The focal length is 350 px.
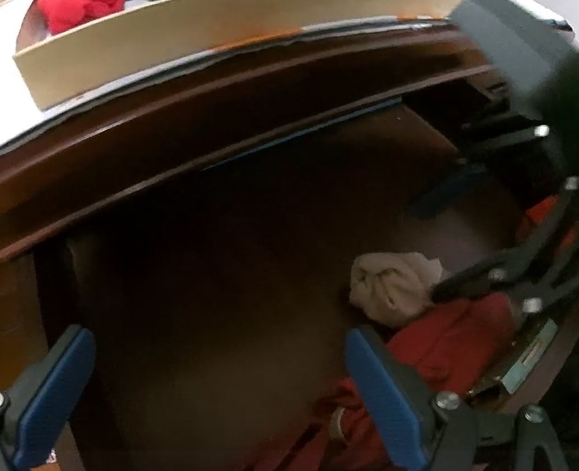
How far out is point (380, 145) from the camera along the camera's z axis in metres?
0.331

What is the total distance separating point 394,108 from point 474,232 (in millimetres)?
178

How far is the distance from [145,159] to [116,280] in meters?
0.124

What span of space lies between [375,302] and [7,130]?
0.217m

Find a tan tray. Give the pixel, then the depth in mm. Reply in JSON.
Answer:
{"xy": [228, 13], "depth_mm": 129}

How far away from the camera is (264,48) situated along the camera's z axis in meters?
0.146

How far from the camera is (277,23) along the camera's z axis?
0.145 metres

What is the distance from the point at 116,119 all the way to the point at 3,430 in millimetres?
115

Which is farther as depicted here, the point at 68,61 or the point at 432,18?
the point at 432,18

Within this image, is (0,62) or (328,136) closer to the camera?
(0,62)

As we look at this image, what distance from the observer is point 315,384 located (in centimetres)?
19.6

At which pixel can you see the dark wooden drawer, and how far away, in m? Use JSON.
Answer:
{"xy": [228, 301], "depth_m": 0.224}

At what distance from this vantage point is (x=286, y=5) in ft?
0.456

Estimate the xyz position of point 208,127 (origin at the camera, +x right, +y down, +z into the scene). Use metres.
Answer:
(-0.035, -0.048, 0.145)

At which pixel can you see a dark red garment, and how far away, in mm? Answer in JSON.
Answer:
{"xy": [284, 458], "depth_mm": 117}

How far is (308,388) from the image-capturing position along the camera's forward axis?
0.194 meters

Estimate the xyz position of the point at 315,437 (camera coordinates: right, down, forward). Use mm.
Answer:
(14, 79, 120)

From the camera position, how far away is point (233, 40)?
0.141 m

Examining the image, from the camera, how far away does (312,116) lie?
18.5cm

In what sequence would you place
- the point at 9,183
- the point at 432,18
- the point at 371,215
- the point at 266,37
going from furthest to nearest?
the point at 371,215, the point at 432,18, the point at 266,37, the point at 9,183
